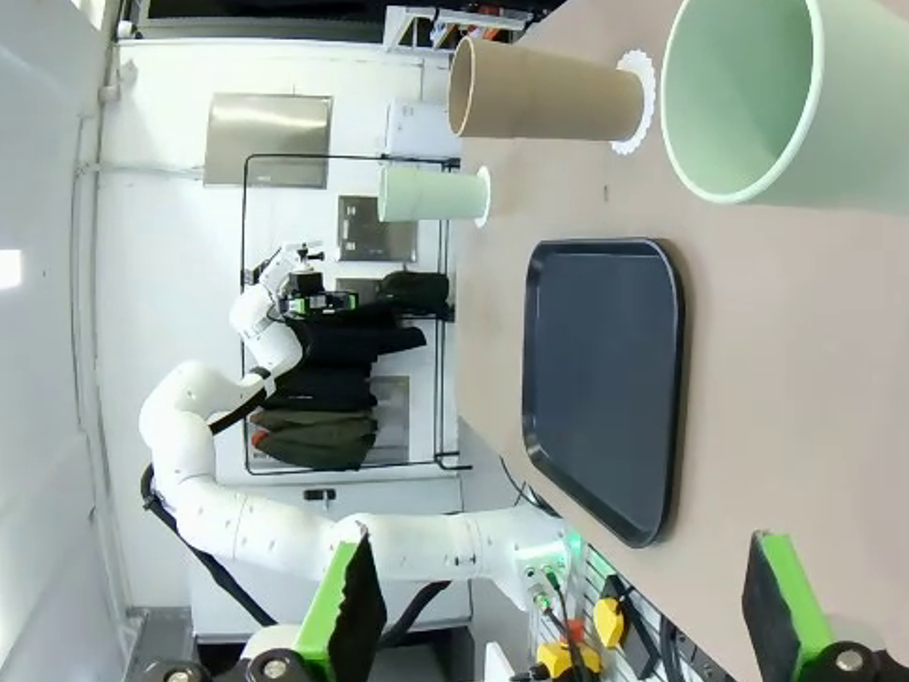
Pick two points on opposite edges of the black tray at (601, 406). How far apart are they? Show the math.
True span ≈ 26.6 cm
Edges: (598, 520), (606, 240)
Apparent span = √((606 - 598)² + (520 - 240)²) = 280 px
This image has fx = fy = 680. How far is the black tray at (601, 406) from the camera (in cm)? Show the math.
Distance = focal length · true span / apparent span = 680 · 26.6 / 280 = 64.6 cm
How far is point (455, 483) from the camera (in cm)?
451.9
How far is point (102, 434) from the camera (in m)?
3.699
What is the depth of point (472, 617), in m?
4.433
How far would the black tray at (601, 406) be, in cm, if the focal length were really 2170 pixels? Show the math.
Distance = focal length · true span / apparent span = 2170 · 26.6 / 280 = 206.2 cm
